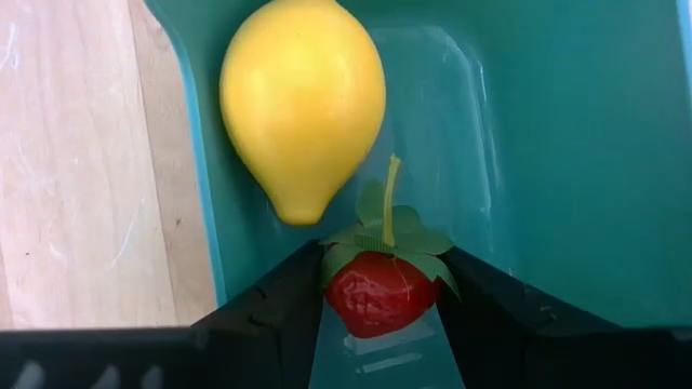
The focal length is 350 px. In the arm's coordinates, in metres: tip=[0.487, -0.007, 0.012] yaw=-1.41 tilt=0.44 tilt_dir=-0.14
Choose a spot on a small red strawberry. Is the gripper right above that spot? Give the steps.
Small red strawberry: at (383, 271)
Spot straight below the gripper: (381, 258)
Offset right in the image: about -0.005 m
Offset up in the image: about 0.000 m
Image right, in the arm's axes = (cos(yaw), sin(yaw)) = (cos(-1.41), sin(-1.41)) = (0.160, -0.987)
Image up, in the arm's axes = (-sin(yaw), cos(yaw)) = (0.987, 0.160)
Move = offset right * image right + offset up * image up = -0.005 * (0.160, -0.987) + 0.000 * (0.987, 0.160) = (-0.001, 0.005) m
New position = tip + move = (0.487, -0.007) + (-0.001, 0.005) = (0.486, -0.002) m
Distance to move = sqrt((-0.001)^2 + 0.005^2) = 0.005 m
Lined up (within 0.02 m)? 0.005 < 0.02, so yes
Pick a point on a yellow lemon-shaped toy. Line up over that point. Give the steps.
Yellow lemon-shaped toy: at (301, 74)
Spot straight below the gripper: (381, 258)
Offset right in the image: about -0.026 m
Offset up in the image: about 0.047 m
Image right, in the arm's axes = (cos(yaw), sin(yaw)) = (cos(-1.41), sin(-1.41)) = (0.160, -0.987)
Image up, in the arm's axes = (-sin(yaw), cos(yaw)) = (0.987, 0.160)
Move = offset right * image right + offset up * image up = -0.026 * (0.160, -0.987) + 0.047 * (0.987, 0.160) = (0.042, 0.033) m
New position = tip + move = (0.487, -0.007) + (0.042, 0.033) = (0.529, 0.026) m
Distance to move = sqrt(0.042^2 + 0.033^2) = 0.053 m
Lined up already (within 0.02 m)? 0.053 >= 0.02, so no
